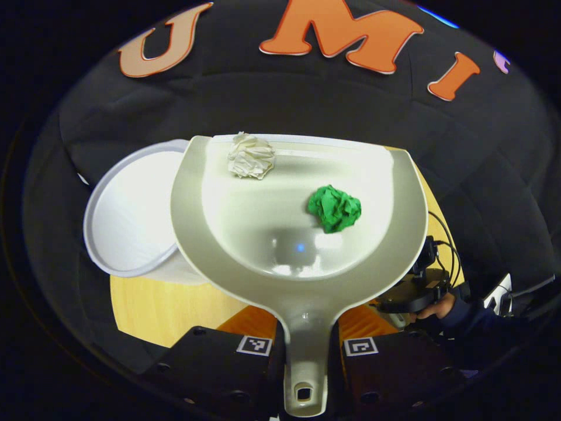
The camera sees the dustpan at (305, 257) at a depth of 0.134 meters.
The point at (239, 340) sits 0.063 meters from the camera.
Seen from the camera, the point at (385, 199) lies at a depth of 0.140 meters.
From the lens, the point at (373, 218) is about 0.137 meters away.
